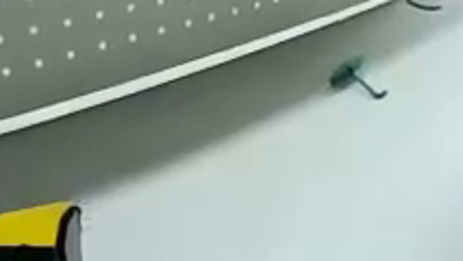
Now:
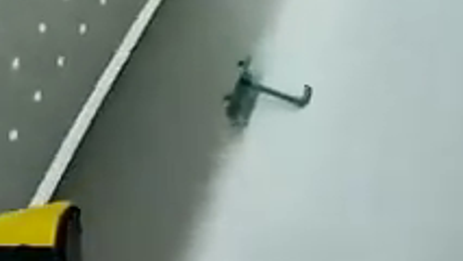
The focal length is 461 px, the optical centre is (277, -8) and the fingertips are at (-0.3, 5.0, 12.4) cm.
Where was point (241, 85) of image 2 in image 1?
[347, 72]
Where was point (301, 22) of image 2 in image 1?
[407, 67]
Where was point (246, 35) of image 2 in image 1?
[369, 56]
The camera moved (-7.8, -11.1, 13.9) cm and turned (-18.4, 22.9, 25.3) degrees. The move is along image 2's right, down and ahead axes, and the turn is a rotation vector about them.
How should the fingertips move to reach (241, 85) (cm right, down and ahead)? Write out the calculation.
Match in image 1: (347, 72)
Lens distortion: small
Without the rotation = (347, 72) rotated by (18.4, -22.9, -25.3) degrees = (159, -71)
Disparity in y = -71 − 85 = -156 px
Pixels from centre = -71 − (-8) = -63 px
Depth = (focal length × move down − pixels from centre × move ahead) / disparity = (461 × (-11.1) − (-63) × 13.9) / (-156) = (-5117.1 − (-875.7)) / (-156) = -4241.4 / (-156) = 27.2 cm
Right of the camera = (x − centre x) × depth / focal length = (241 − 277) × 27.2 / 461 = -2.1 cm
Down from the camera = (y − centre y) × depth / focal length = (85 − (-8)) × 27.2 / 461 = 5.5 cm
From the fingertips = (right, down, depth) − fingertips = (-2.1, 5.5, 27.2) − (-0.3, 5.0, 12.4) = (-1.8, 0.5, 14.8) cm
Is that point where the fingertips would close? no
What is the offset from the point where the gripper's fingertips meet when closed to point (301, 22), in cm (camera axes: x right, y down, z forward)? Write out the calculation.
Match in image 1: (407, 67)
Lens distortion: small
Without the rotation = (407, 67) rotated by (18.4, -22.9, -25.3) degrees = (210, -101)
Disparity in y = -101 − 22 = -123 px
Pixels from centre = -101 − (-8) = -93 px
Depth = (focal length × move down − pixels from centre × move ahead) / disparity = (461 × (-11.1) − (-93) × 13.9) / (-123) = (-5117.1 − (-1292.7)) / (-123) = -3824.4 / (-123) = 31.1 cm
Right of the camera = (x − centre x) × depth / focal length = (301 − 277) × 31.1 / 461 = 1.6 cm
Down from the camera = (y − centre y) × depth / focal length = (22 − (-8)) × 31.1 / 461 = 2.0 cm
From the fingertips = (right, down, depth) − fingertips = (1.6, 2.0, 31.1) − (-0.3, 5.0, 12.4) = (1.9, -3.0, 18.7) cm
Is that point where the fingertips would close? no
